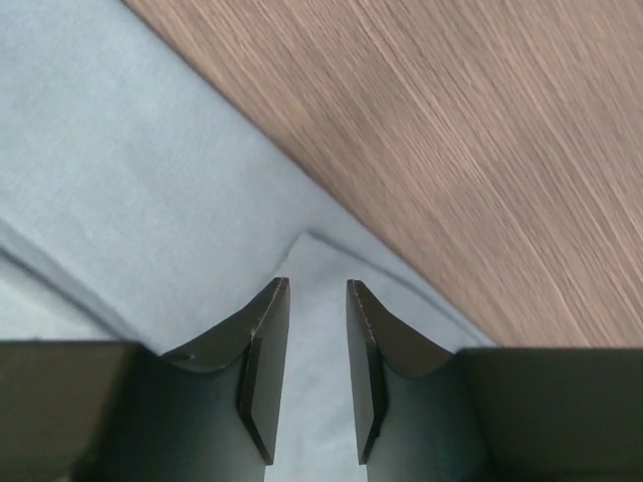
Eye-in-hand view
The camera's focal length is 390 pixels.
the spot at pixel (278, 24) z-depth = 0.175 meters
camera depth of the spot at pixel (445, 127) = 0.195 meters
dist the spot at pixel (445, 127) to the spot at pixel (175, 258) = 0.149 meters
